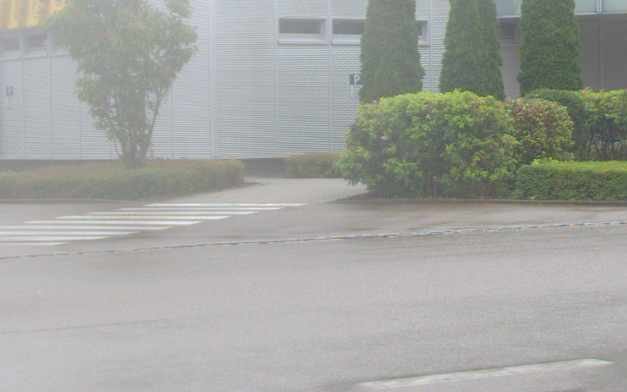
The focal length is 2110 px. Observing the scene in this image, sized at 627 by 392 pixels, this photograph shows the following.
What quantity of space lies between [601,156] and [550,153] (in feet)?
12.4

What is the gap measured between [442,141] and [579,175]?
2009 mm

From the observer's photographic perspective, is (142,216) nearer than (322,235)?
No

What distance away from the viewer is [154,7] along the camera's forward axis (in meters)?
32.6

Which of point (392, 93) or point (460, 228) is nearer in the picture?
point (460, 228)

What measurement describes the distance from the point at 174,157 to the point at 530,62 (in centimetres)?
1065

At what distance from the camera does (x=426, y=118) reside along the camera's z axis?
29.6m

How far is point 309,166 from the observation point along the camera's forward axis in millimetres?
36521

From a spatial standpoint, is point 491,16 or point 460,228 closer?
point 460,228

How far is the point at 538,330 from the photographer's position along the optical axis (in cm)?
1320

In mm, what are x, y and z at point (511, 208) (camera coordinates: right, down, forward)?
(2575, 166, 27453)

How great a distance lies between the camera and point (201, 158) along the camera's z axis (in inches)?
1318

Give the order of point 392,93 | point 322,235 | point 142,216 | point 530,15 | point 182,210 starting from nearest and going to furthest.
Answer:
point 322,235 → point 142,216 → point 182,210 → point 392,93 → point 530,15

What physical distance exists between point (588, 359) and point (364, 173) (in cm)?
2414

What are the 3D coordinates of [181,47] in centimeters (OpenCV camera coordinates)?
(-205, -228, 3270)

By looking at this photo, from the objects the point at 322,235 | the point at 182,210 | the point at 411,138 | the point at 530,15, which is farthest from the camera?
the point at 530,15

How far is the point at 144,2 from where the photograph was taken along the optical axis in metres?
33.0

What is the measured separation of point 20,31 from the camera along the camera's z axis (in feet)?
145

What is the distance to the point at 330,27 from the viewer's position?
134ft

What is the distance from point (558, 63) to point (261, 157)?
572 centimetres

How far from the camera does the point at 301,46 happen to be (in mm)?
38632

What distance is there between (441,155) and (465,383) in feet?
61.1

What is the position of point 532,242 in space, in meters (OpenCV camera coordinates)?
(2.20, 0.46, 21.13)
